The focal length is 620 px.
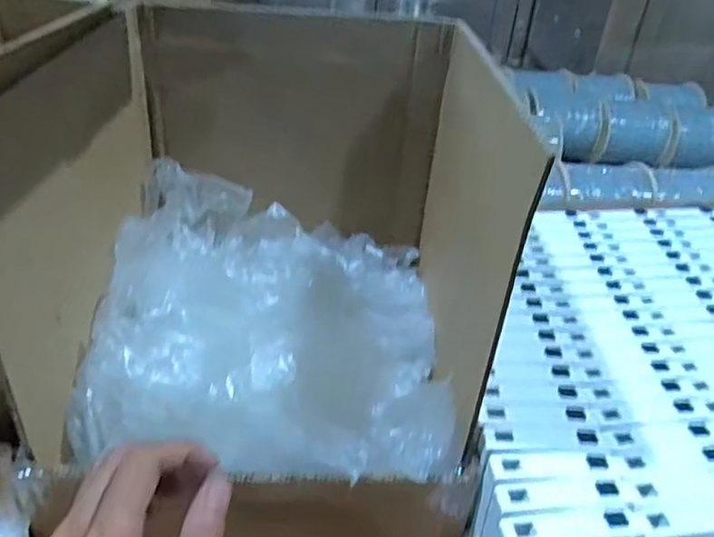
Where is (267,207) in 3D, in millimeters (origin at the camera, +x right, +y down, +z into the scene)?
(-89, -61, 616)

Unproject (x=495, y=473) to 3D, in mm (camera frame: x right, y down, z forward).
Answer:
(89, 131, 395)

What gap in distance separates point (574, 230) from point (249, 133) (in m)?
0.351

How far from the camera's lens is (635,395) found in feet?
1.524

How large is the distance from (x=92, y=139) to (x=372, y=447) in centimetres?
29.6

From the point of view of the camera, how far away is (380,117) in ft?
1.913

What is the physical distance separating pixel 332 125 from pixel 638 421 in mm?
365

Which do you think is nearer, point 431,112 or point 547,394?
point 547,394

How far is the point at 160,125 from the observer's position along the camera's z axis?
56.4 centimetres

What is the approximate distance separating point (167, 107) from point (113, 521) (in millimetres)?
381

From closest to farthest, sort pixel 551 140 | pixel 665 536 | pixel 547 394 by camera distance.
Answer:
pixel 665 536
pixel 547 394
pixel 551 140

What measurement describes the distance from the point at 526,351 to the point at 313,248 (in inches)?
9.57

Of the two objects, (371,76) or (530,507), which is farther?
(371,76)

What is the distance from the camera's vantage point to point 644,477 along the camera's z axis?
40.3 cm

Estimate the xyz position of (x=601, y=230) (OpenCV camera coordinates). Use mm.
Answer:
(262, -40, 659)

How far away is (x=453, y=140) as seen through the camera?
56.7cm

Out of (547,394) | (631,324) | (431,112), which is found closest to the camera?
(547,394)

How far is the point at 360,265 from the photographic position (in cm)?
63.6

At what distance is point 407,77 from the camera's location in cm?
56.6

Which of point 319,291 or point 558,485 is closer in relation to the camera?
point 558,485

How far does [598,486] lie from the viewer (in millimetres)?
388

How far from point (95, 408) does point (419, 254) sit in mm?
354

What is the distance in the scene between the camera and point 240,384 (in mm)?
434
